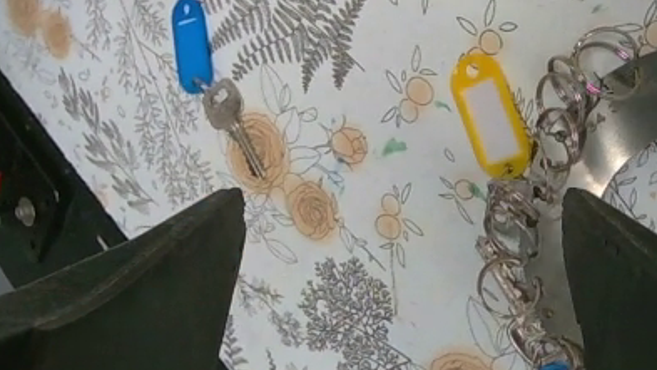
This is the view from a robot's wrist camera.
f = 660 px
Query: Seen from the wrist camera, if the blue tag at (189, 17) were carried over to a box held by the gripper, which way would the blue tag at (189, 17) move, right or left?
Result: right
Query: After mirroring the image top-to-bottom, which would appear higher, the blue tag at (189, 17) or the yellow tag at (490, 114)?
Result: the yellow tag
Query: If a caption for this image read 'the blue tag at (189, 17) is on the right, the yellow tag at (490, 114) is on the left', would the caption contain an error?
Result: yes
